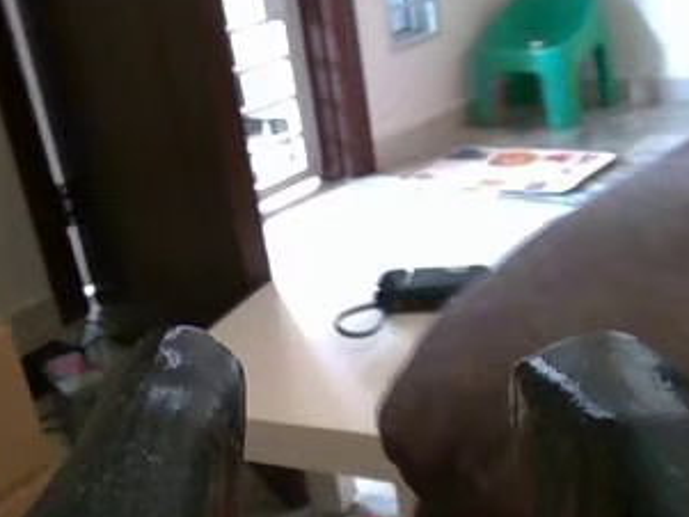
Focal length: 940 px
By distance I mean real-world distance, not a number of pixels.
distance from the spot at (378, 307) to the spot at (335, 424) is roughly 22 centimeters
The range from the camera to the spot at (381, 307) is 97 centimeters.
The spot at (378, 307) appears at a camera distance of 98 centimeters.
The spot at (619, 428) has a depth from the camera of 8 centimeters.
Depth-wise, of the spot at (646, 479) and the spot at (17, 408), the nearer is the spot at (646, 479).
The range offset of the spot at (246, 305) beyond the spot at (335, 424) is 28 centimeters.
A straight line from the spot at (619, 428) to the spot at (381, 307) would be 90 centimeters long.
